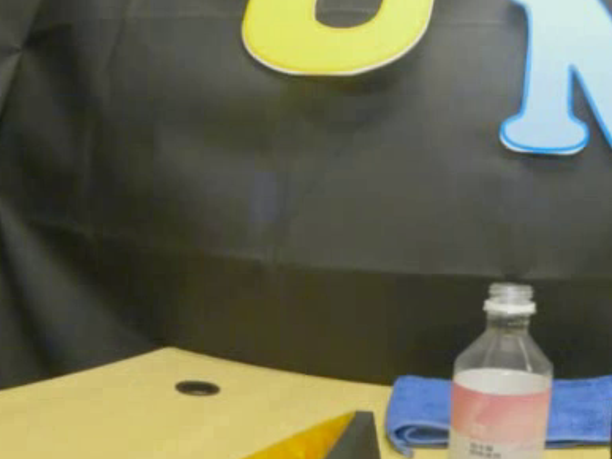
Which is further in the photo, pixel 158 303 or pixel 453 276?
pixel 158 303

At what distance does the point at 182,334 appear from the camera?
0.783 m

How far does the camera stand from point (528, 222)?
609 mm

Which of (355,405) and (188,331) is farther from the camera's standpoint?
(188,331)

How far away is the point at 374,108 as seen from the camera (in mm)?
676

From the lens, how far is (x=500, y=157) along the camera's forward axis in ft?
2.047

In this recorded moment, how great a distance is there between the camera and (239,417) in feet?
1.832

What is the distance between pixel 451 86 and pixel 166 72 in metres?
0.456

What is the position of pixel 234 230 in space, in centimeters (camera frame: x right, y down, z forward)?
(-10.4, 0.2, 72.6)

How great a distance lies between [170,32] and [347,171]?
421 millimetres

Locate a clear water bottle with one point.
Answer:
[498, 423]

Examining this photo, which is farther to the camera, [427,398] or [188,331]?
[188,331]

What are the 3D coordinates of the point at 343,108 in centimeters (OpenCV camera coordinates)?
(4.8, -19.0, 68.8)

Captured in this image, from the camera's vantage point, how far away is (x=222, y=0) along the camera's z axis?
0.763m

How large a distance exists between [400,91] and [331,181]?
0.562 ft

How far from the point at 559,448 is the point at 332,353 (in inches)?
13.71

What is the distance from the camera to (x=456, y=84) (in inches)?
25.45

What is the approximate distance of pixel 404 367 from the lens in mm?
663
